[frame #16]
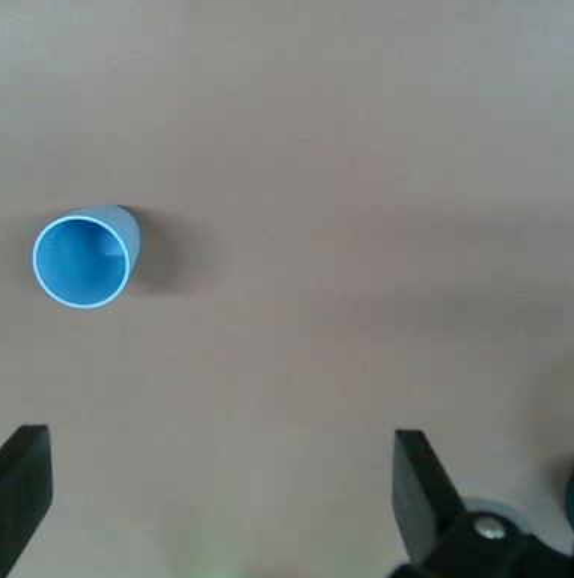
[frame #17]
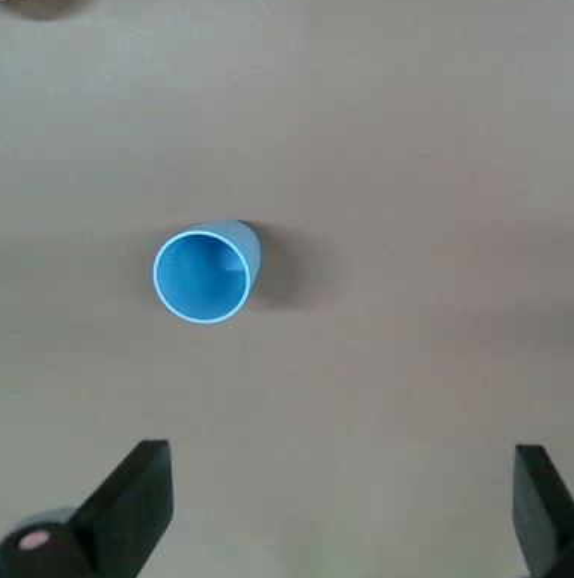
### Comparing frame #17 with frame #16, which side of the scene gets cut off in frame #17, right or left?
right

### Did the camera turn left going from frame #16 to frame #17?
yes

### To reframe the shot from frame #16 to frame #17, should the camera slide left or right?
left

